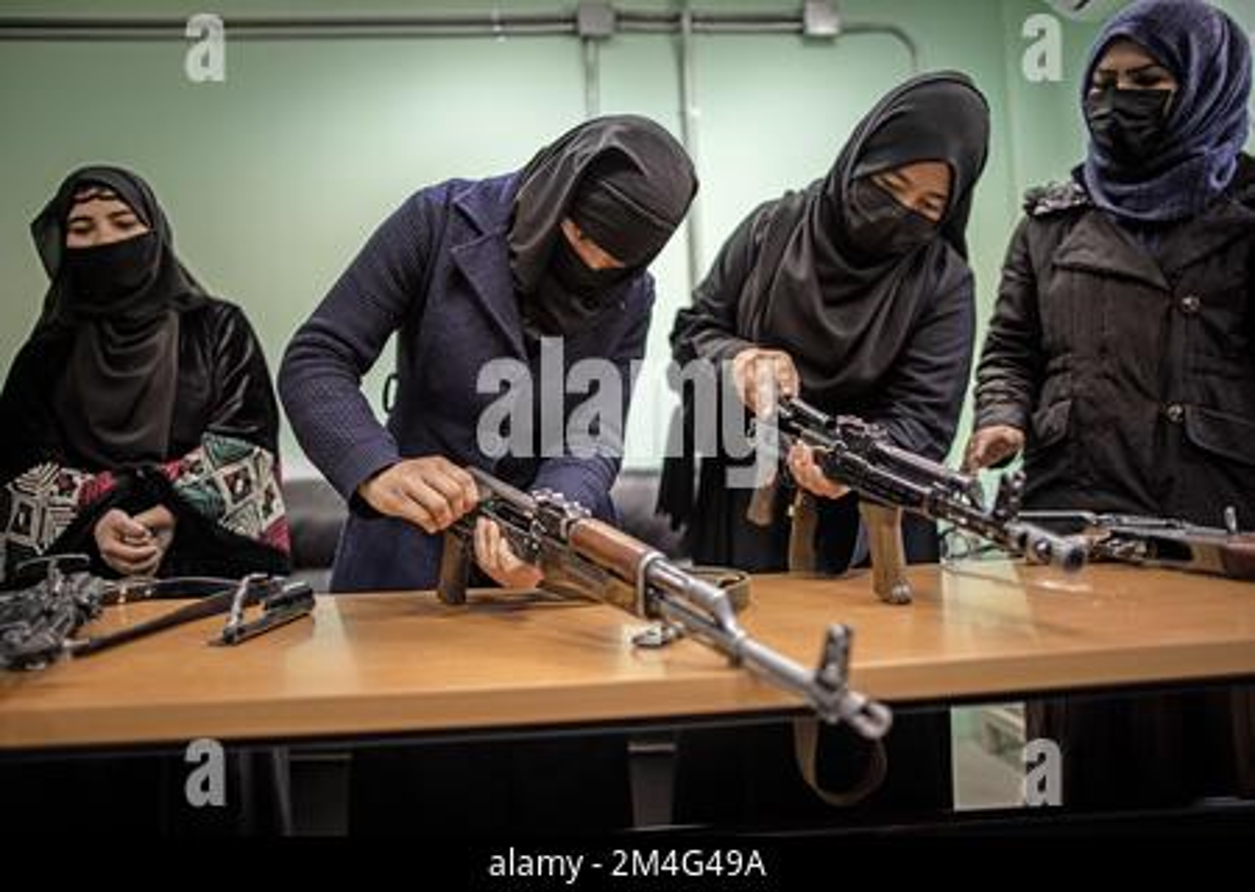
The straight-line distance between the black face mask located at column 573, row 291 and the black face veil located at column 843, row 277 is 0.36 m.
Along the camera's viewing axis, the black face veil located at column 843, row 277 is 1.65 m out.
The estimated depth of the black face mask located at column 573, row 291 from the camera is 1.57 m.
